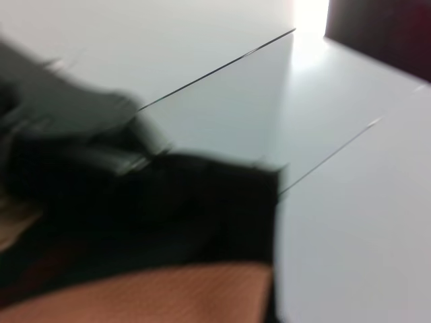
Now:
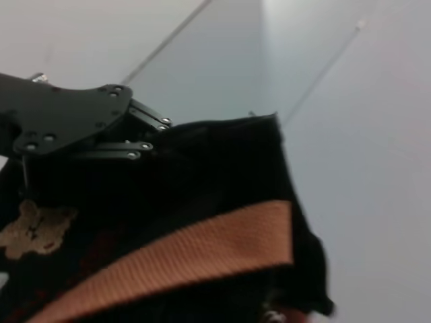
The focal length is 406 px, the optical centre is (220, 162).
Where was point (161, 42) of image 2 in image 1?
[182, 88]
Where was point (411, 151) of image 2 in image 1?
[401, 263]
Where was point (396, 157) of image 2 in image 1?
[384, 266]
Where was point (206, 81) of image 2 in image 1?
[214, 136]
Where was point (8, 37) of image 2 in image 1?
[37, 39]
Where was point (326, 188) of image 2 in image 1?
[307, 277]
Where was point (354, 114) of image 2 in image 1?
[351, 210]
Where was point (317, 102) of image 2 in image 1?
[317, 188]
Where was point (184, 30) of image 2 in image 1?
[207, 84]
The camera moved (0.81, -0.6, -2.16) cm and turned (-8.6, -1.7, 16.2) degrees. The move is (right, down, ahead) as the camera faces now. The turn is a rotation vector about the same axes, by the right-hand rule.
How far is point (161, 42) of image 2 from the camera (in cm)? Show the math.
Same point in image 1: (182, 88)
Lens distortion: small
Without the rotation = (182, 88) rotated by (8.6, 1.7, -16.2) degrees = (164, 37)
Parallax in y = 37 − 42 = -5 px, too small to triangulate
Estimated depth ≈ 88.9 cm
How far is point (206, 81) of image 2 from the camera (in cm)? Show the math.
Same point in image 1: (214, 136)
Lens distortion: small
Without the rotation = (214, 136) rotated by (8.6, 1.7, -16.2) degrees = (210, 76)
Parallax in y = 76 − 81 = -5 px, too small to triangulate
Estimated depth ≈ 79.3 cm
